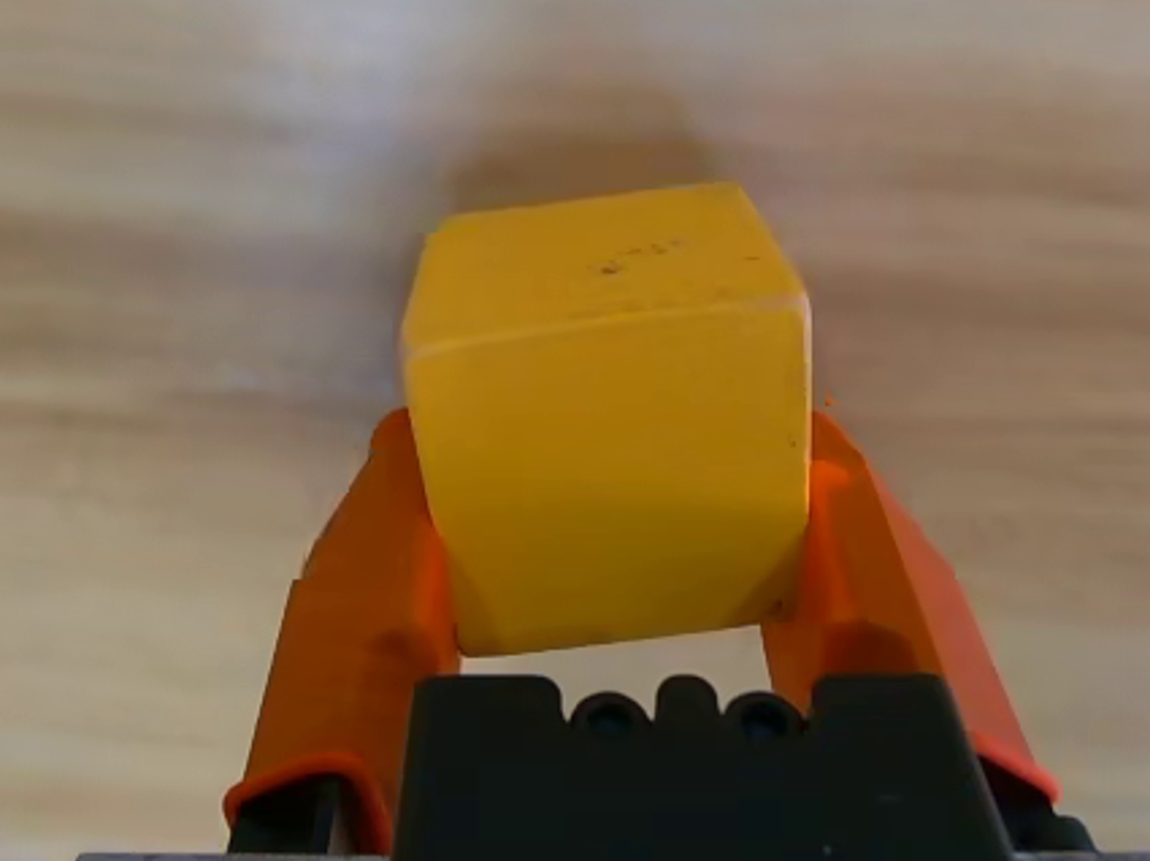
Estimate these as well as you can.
Find the distance between the yellow cube and the camera. Measure in m. ~0.110 metres.
how wide would u say the yellow cube is
Measure in m. ~0.042 metres.
